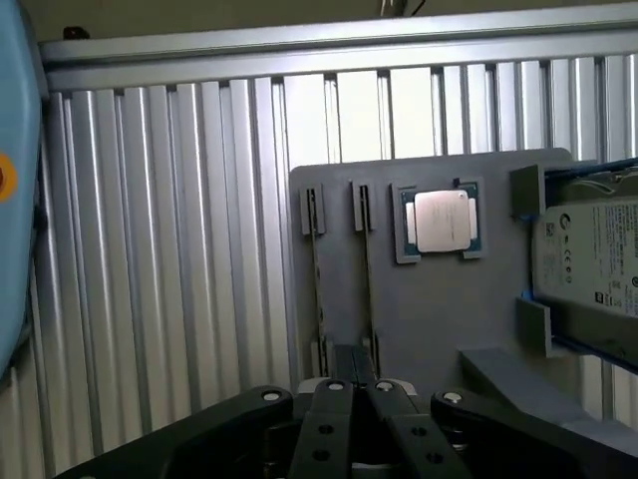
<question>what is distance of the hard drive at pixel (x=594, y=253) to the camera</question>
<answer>8.5 inches.</answer>
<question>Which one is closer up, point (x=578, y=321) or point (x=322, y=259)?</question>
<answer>Point (x=578, y=321).</answer>
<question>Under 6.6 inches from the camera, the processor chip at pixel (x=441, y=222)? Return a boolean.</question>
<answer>False</answer>
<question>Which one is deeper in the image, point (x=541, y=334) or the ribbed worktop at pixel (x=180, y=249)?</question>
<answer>The ribbed worktop at pixel (x=180, y=249).</answer>
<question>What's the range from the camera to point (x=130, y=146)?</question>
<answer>11.8 inches.</answer>
